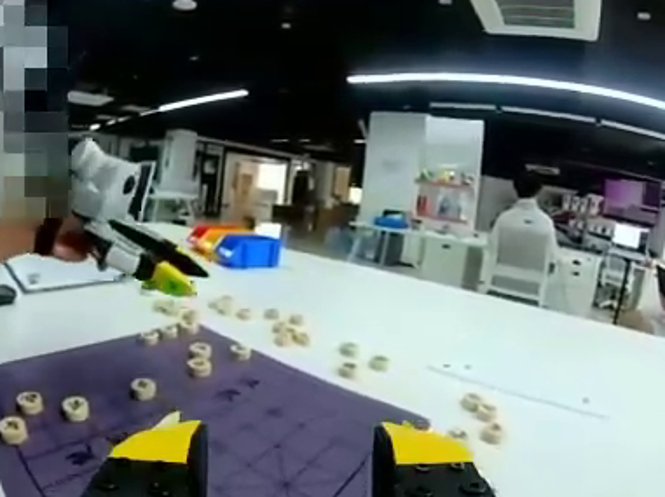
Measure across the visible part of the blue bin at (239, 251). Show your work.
Actual size ≈ 18.4 cm
Opposite edges: (215, 251), (280, 251)
Size in the image = 280 - 215 = 65 px
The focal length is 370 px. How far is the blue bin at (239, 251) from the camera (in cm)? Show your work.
Distance = focal length * actual size / size in the image = 370 * 18.4 / 65 = 104.7 cm
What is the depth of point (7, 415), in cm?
24.8
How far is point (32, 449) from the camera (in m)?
0.221
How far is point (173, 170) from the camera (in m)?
5.244
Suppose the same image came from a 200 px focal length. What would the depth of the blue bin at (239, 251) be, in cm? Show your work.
Distance = focal length * actual size / size in the image = 200 * 18.4 / 65 = 56.6 cm
